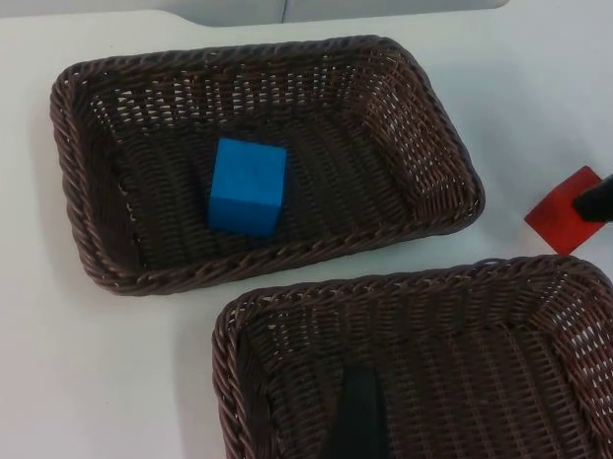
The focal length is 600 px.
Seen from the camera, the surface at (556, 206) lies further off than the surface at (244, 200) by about 0.093m.
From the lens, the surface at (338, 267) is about 0.477m away.
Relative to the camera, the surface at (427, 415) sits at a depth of 0.419m.
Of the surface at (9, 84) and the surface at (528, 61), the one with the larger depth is the surface at (528, 61).
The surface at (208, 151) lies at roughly 0.495m from the camera.
